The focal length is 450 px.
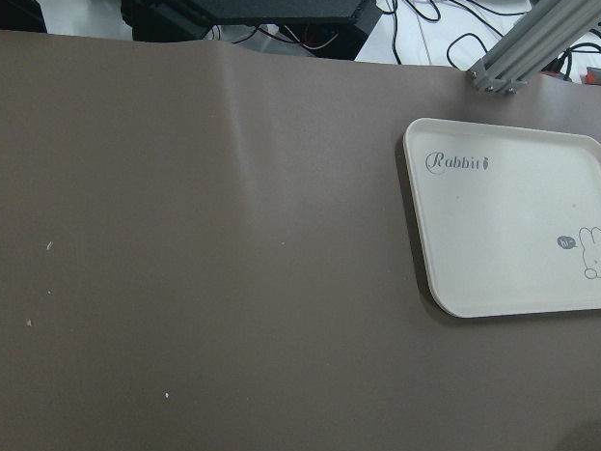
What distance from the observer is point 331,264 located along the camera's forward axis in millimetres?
423

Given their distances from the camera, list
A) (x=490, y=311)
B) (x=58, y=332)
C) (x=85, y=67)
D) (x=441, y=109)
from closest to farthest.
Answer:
(x=58, y=332) < (x=85, y=67) < (x=490, y=311) < (x=441, y=109)

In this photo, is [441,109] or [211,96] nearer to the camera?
[211,96]

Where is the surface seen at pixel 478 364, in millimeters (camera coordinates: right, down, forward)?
(173, 136, 436)

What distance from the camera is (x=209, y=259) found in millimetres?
389

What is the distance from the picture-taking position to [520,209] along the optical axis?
0.518 meters

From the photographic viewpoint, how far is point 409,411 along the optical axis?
1.310 ft

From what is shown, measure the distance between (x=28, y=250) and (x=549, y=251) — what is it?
52.1cm

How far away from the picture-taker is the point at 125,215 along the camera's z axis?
0.380m

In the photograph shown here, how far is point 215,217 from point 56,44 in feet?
0.709

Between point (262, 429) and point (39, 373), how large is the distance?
0.564 ft

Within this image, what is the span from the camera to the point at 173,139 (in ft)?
1.364

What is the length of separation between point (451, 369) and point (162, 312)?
0.890 ft

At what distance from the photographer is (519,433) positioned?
16.74 inches

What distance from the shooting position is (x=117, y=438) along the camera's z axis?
32.5 cm

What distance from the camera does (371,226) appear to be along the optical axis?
1.478 ft

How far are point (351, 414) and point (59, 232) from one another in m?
0.285

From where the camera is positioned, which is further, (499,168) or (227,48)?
(499,168)

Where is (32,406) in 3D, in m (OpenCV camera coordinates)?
(-0.190, 0.128, 0.315)

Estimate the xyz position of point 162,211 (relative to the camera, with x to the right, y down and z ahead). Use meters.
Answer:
(-0.120, -0.012, 0.390)

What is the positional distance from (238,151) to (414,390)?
0.276m

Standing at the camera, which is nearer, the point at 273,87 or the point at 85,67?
the point at 85,67

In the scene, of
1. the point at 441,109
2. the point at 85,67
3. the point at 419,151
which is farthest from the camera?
the point at 441,109
